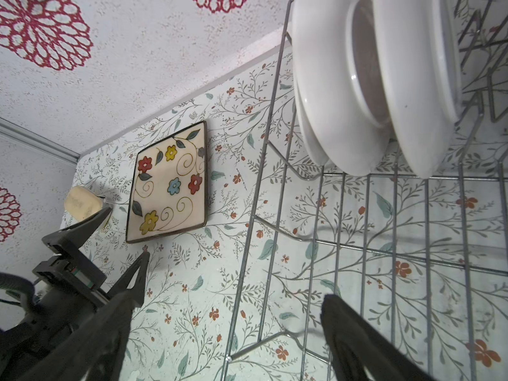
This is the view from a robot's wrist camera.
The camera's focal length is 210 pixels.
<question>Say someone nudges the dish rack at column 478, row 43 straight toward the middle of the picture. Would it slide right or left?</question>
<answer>left</answer>
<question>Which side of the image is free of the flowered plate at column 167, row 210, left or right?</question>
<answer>right</answer>
